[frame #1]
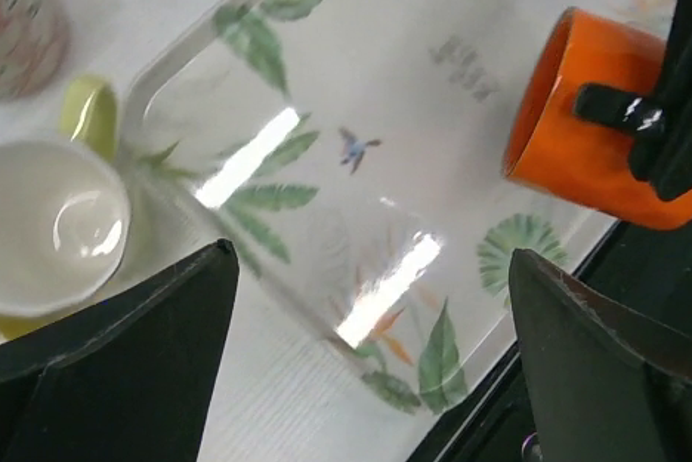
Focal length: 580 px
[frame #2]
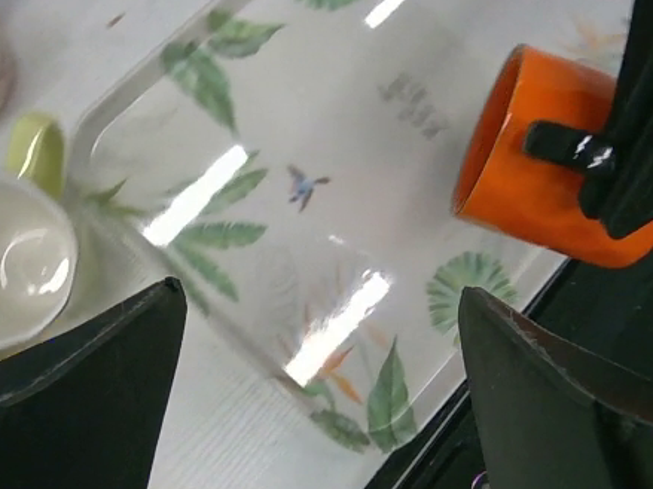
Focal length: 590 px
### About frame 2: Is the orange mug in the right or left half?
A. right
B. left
A

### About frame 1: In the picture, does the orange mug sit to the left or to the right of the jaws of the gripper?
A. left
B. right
B

